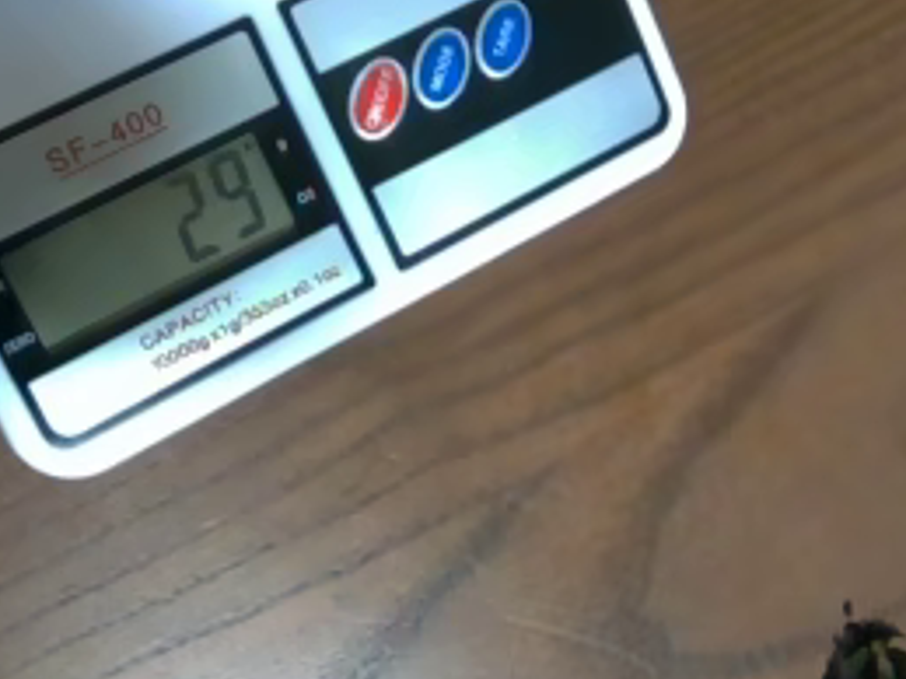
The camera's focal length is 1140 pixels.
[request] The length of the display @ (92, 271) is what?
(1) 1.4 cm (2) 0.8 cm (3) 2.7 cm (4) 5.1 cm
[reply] (4) 5.1 cm
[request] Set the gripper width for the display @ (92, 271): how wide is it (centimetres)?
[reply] 1.9 cm.
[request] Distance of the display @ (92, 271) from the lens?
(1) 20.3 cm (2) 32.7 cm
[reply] (1) 20.3 cm
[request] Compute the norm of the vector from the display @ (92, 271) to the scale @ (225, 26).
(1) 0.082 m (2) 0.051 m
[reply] (2) 0.051 m
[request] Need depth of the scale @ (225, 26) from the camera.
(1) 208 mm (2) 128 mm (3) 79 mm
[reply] (1) 208 mm
